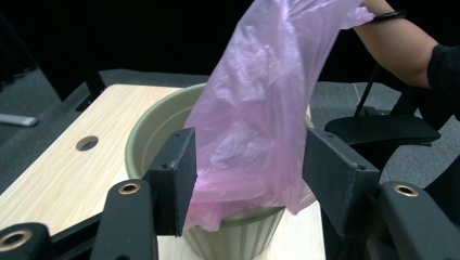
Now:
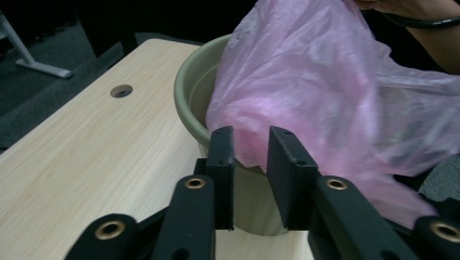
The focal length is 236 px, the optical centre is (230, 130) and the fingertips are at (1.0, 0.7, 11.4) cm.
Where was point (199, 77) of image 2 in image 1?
[155, 129]
